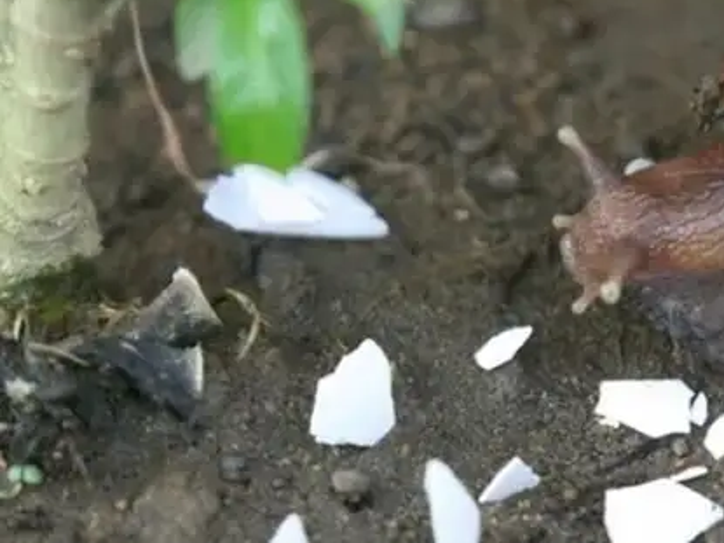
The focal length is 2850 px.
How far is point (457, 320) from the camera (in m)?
0.50
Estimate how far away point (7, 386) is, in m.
0.47
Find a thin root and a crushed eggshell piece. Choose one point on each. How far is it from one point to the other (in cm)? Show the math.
Thin root: pixel (157, 102), depth ≈ 45.8 cm
Crushed eggshell piece: pixel (290, 205), depth ≈ 51.3 cm
Offset in the image plane ≈ 2.3 cm
Depth offset = 51.3 − 45.8 = 5.5 cm
Straight-line distance = √(offset in the image plane² + depth offset²) = √(2.3² + 5.5²) = 6.0 cm
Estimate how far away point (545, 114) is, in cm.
54.8
